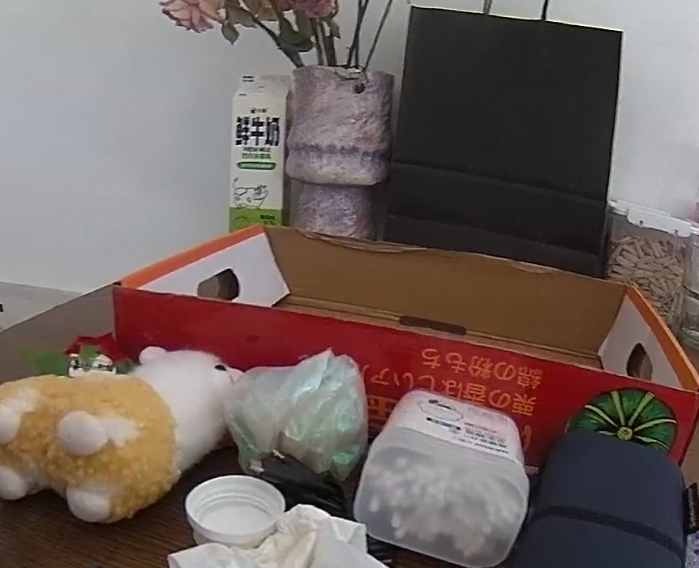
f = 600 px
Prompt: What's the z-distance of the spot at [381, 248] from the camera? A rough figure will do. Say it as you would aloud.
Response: Fifty-one centimetres.

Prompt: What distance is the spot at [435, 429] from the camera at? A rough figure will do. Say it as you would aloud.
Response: Twenty-four centimetres.

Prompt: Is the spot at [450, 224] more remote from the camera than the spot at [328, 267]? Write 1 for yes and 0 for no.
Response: 1

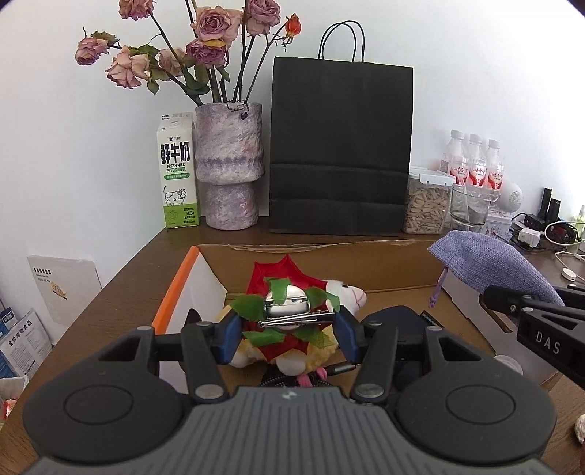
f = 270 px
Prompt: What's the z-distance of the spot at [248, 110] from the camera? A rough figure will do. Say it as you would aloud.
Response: Forty-two centimetres.

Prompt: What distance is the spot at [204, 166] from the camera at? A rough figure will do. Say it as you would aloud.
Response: Forty-six centimetres.

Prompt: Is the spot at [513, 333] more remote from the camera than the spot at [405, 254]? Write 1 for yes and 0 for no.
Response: 0

